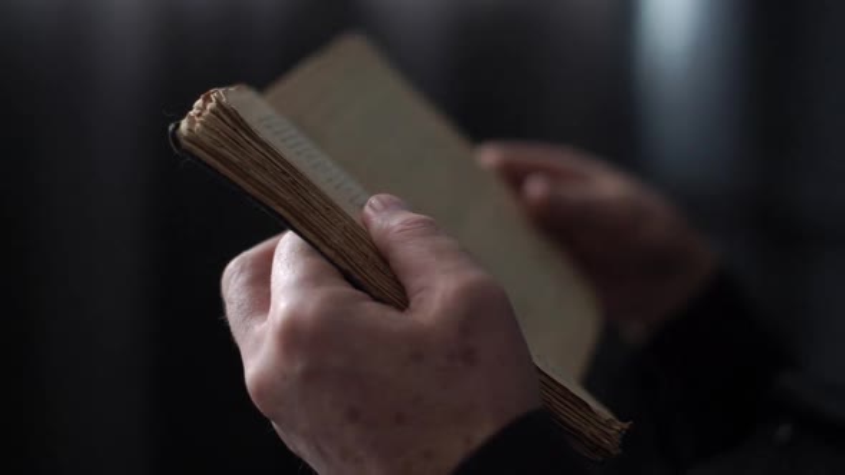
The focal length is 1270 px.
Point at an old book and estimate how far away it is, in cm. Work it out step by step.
Position in the image: (417, 163)
Opposite edges: (232, 86), (623, 425)
Span in pixels = √((623 − 232)² + (425 − 86)²) = 517 px
Physical span ≈ 17.5 cm
Distance from the camera = focal length × physical span / span in pixels = 1270 × 17.5 / 517 = 43.0 cm
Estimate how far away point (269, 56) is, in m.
0.664
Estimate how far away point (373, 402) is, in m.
0.325
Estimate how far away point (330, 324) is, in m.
0.324
